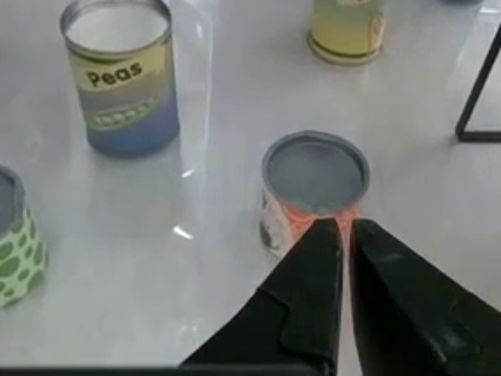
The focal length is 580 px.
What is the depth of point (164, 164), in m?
0.406
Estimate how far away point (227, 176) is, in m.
0.404
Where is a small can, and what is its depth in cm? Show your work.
Position in the image: (115, 21)
Edges: (76, 83), (173, 60)
Size in pixels = √((173 − 76)² + (83 − 60)²) = 100 px
Physical size ≈ 6.1 cm
Depth = focal length × physical size / size in pixels = 580 × 6.1 / 100 = 35.4 cm
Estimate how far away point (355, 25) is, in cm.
47.1
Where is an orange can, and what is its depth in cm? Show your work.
Position in the image: (313, 166)
Edges: (263, 194), (363, 197)
Size in pixels = √((363 − 263)² + (197 − 194)²) = 100 px
Physical size ≈ 5.7 cm
Depth = focal length × physical size / size in pixels = 580 × 5.7 / 100 = 33.1 cm
